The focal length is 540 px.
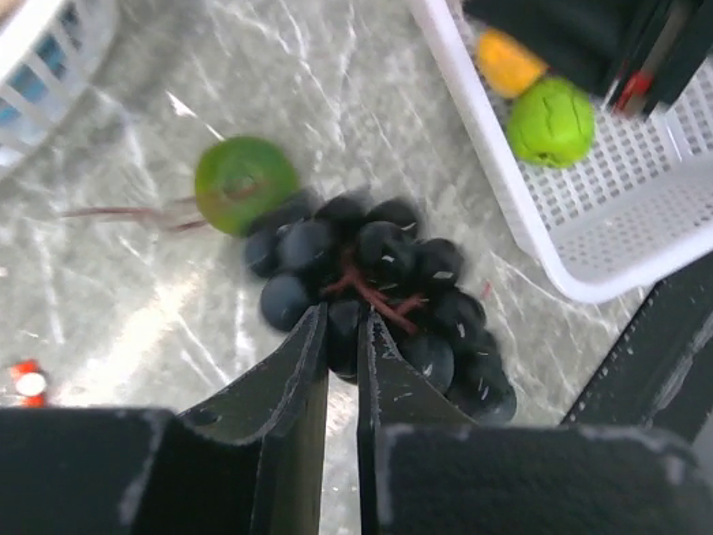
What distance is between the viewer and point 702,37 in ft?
0.58

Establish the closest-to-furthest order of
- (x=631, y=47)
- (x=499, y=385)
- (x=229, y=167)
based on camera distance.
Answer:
(x=499, y=385), (x=631, y=47), (x=229, y=167)

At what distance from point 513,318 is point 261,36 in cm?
31.7

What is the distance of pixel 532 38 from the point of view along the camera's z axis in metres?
0.23

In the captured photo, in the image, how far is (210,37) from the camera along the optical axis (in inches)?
16.49

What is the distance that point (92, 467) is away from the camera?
1.27 inches

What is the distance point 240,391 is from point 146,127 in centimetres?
37.1

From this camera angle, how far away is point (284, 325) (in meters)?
0.17

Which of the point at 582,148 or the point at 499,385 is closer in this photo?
the point at 499,385

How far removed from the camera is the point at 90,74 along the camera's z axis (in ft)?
1.28

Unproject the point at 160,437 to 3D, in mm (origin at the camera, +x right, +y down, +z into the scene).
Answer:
(-12, 11, 33)

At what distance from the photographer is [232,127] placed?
16.57 inches

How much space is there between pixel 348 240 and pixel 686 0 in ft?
0.48

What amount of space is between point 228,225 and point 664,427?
43.0 cm

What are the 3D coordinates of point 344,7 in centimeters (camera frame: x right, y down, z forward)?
(-1.0, -21.7, 44.0)

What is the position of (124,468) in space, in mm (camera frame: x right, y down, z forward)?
(-14, 12, 32)

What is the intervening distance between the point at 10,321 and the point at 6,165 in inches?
4.38

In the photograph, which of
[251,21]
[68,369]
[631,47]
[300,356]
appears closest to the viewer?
[300,356]

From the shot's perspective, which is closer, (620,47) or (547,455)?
(547,455)

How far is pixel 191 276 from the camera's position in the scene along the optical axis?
16.25 inches

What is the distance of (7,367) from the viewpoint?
0.39m

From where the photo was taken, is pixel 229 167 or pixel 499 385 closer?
pixel 499 385

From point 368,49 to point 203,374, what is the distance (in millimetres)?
295
